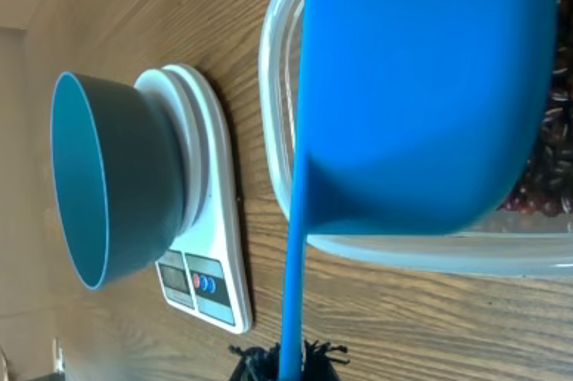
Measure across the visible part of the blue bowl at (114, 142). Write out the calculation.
True size ≈ 13.7 cm
Edges: (104, 80), (132, 272)
Apparent size = √((132 − 104)² + (272 − 80)²) = 194 px
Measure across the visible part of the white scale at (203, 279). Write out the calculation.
True size ≈ 21.5 cm
Edges: (176, 66), (208, 321)
Apparent size = √((208 − 176)² + (321 − 66)²) = 257 px
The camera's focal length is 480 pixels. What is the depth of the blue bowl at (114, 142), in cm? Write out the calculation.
Distance = focal length × true size / apparent size = 480 × 13.7 / 194 = 33.9 cm
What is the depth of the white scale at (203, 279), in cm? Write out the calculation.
Distance = focal length × true size / apparent size = 480 × 21.5 / 257 = 40.2 cm
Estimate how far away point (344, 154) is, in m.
0.097
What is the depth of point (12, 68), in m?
1.075
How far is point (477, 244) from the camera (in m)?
0.138
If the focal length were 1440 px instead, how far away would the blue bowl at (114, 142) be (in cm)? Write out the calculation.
Distance = focal length × true size / apparent size = 1440 × 13.7 / 194 = 101.7 cm
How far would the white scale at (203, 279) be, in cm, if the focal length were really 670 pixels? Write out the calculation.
Distance = focal length × true size / apparent size = 670 × 21.5 / 257 = 56.1 cm
